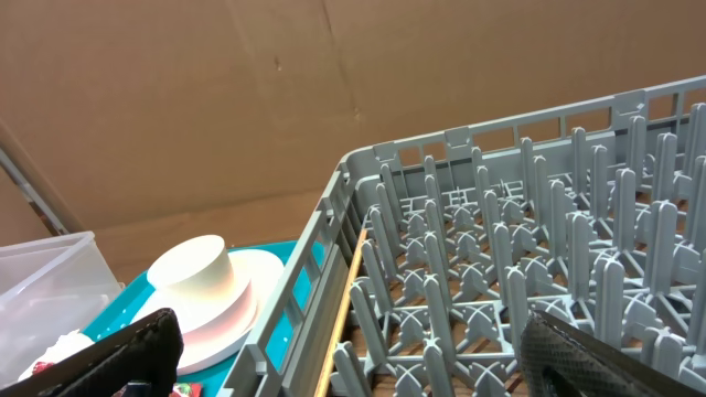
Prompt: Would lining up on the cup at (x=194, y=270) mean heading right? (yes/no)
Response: No

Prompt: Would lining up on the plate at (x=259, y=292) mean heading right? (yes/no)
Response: No

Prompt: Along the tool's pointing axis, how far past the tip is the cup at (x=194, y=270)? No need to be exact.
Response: 20 cm forward.

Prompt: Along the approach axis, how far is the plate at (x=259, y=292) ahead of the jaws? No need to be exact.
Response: About 24 cm, forward only.

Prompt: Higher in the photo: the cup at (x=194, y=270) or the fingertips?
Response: The cup at (x=194, y=270) is higher in the photo.

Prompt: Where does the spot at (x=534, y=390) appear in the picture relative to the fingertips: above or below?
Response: In the picture, the spot at (x=534, y=390) is below the fingertips.

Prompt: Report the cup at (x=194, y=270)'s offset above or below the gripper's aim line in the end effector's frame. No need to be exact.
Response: Go 13 cm down.

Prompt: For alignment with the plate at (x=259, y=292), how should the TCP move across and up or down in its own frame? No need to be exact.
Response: Go 10 cm left and 19 cm down.

